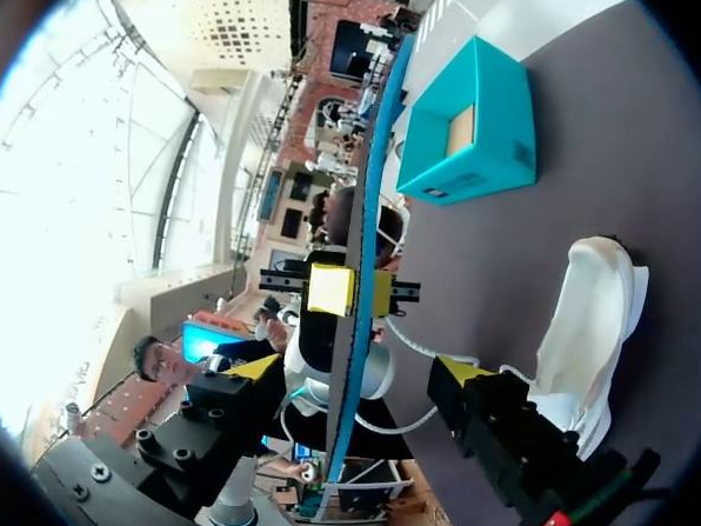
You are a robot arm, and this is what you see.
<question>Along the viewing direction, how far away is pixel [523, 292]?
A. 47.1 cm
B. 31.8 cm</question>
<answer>B. 31.8 cm</answer>
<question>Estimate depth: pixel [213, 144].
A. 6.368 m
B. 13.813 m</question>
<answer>A. 6.368 m</answer>
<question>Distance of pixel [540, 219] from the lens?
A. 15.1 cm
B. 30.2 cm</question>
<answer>B. 30.2 cm</answer>
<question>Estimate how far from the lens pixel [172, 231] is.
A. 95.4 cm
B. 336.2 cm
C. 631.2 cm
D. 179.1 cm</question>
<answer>C. 631.2 cm</answer>
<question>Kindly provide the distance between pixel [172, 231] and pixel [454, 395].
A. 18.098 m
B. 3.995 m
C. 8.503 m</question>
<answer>C. 8.503 m</answer>
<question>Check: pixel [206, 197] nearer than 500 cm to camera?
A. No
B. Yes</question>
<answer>A. No</answer>
